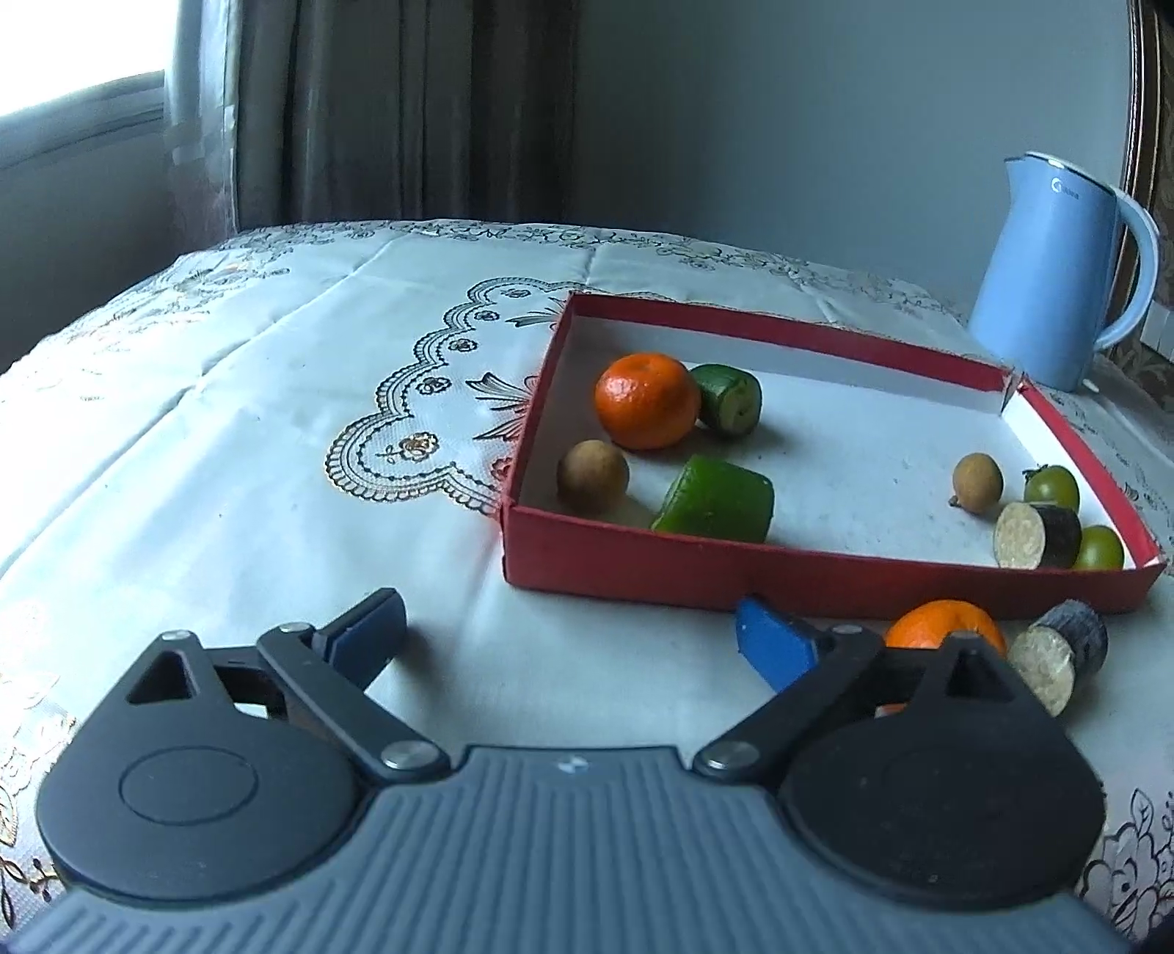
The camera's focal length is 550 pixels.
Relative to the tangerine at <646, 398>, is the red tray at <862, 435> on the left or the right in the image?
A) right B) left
A
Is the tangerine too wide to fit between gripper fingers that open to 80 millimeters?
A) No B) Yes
A
